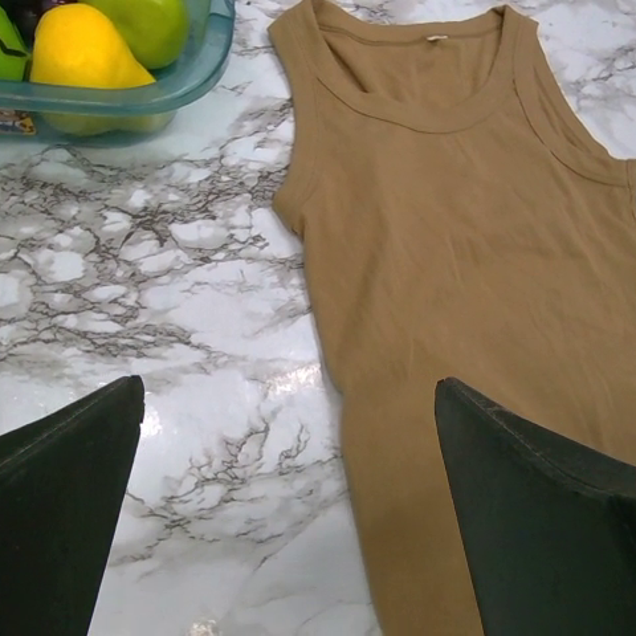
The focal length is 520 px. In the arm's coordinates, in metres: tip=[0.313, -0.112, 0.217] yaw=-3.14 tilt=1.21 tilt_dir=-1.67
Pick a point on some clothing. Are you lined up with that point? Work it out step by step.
Clothing: pixel (478, 245)
Where the gripper would land if lowered straight down: (218, 449)
Error right in the image ≈ 0.200 m
Error up in the image ≈ 0.166 m
Image right, in the arm's axes = (cos(yaw), sin(yaw)) = (cos(-3.14), sin(-3.14)) = (-1.000, -0.002)
Image up, in the arm's axes = (-sin(yaw), cos(yaw)) = (0.002, -1.000)
Move = error right × image right + error up × image up = 0.200 × (-1.000, -0.002) + 0.166 × (0.002, -1.000) = (-0.200, -0.166) m
New position = tip + move = (0.313, -0.112) + (-0.200, -0.166) = (0.113, -0.278) m
Length of the move = √((-0.200)² + (-0.166)²) = 0.260 m
Lined up (within 0.02 m)? 0.260 ≥ 0.02, so no
